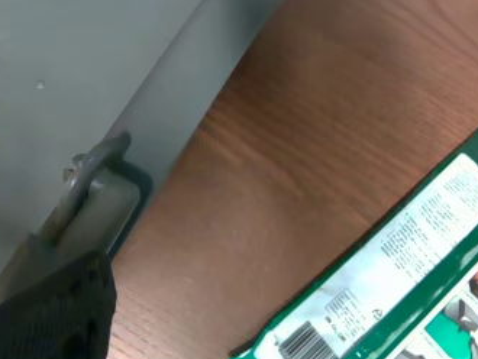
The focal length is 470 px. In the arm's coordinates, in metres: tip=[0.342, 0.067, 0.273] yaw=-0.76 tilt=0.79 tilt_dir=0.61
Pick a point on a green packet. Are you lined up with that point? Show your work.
Green packet: pixel (383, 320)
Where the gripper would land, going straight down: (216, 276)
Gap right in the image ≈ 0.126 m
Gap up in the image ≈ -0.031 m
Image right, in the arm's axes = (cos(yaw), sin(yaw)) = (cos(-0.76), sin(-0.76)) = (0.725, -0.689)
Image up, in the arm's axes = (-sin(yaw), cos(yaw)) = (0.689, 0.725)
Move = gap right × image right + gap up × image up = 0.126 × (0.725, -0.689) + (-0.031) × (0.689, 0.725) = (0.070, -0.109) m
Target = tip + move = (0.342, 0.067) + (0.070, -0.109) = (0.412, -0.042) m
Length of the move = √(0.070² + (-0.109)²) = 0.130 m
Lined up (within 0.02 m)? 0.130 ≥ 0.02, so no
